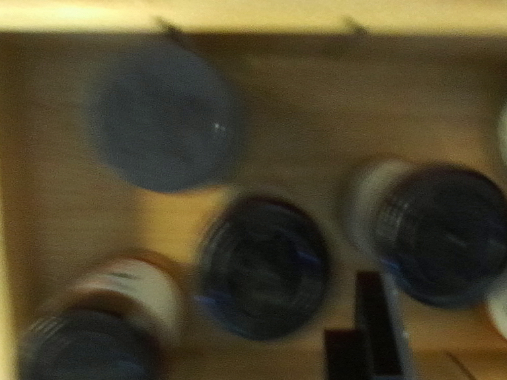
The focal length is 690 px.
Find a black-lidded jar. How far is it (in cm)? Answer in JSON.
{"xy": [264, 248], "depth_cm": 21.0}
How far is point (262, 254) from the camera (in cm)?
21.0
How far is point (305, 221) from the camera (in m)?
0.210
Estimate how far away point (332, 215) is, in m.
0.322
